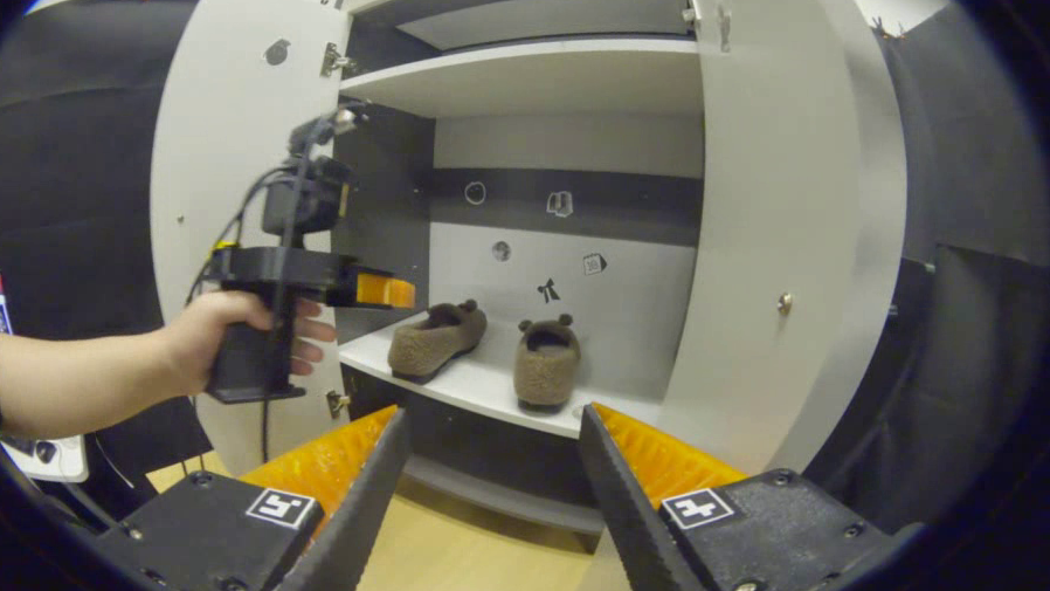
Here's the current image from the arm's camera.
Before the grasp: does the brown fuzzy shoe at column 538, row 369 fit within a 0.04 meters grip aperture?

No

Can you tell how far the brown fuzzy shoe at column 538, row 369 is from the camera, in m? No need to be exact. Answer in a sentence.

The brown fuzzy shoe at column 538, row 369 has a depth from the camera of 0.39 meters.

